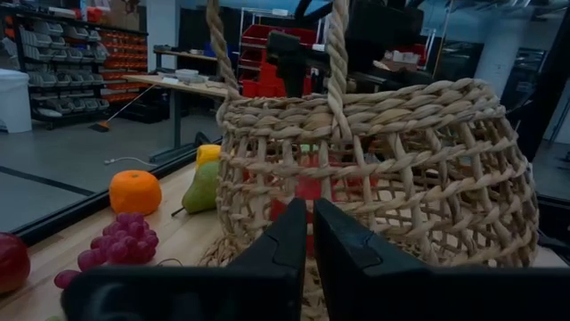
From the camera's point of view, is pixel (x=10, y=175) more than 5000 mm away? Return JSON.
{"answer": false}

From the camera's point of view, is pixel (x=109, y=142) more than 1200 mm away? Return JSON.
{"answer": true}

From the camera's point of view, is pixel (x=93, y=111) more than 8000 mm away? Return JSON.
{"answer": false}

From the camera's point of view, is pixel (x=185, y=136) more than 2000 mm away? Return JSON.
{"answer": true}

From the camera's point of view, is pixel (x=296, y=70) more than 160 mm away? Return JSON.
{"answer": true}

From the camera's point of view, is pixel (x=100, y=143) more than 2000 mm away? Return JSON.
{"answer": true}

